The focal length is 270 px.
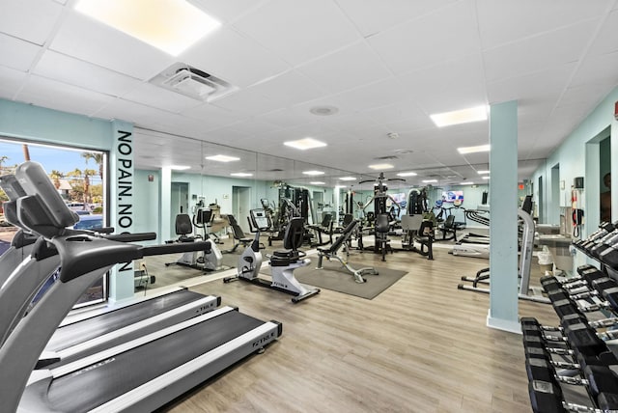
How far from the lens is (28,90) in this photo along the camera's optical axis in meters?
2.67

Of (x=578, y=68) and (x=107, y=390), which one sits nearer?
(x=107, y=390)

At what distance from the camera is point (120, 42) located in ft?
6.31

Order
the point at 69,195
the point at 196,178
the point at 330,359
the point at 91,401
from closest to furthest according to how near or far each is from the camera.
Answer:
the point at 91,401
the point at 330,359
the point at 69,195
the point at 196,178

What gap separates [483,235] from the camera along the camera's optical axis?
9.65m

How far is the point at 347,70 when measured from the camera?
94.0 inches

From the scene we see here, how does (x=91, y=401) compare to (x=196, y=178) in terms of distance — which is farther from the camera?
(x=196, y=178)

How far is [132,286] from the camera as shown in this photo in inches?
148

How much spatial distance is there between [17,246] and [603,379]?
3.13 metres

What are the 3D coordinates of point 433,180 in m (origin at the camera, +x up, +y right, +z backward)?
(1.10, 5.33, -11.45)

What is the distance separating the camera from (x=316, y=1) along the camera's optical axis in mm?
1563

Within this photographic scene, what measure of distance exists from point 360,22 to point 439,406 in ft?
8.39

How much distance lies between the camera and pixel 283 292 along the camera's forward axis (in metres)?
3.95

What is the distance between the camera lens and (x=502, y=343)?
249 cm

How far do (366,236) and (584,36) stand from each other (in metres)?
9.05

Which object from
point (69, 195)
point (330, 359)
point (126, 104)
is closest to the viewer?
point (330, 359)

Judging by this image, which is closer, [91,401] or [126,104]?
[91,401]

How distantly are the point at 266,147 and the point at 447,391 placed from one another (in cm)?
479

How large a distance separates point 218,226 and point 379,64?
5.06 meters

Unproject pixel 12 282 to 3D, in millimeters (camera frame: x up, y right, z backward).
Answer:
(-327, -1280, -1148)

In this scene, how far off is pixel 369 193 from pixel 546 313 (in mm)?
11863

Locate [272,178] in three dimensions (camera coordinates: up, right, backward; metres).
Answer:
(0.84, -1.07, -7.86)

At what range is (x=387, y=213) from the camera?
6969 mm
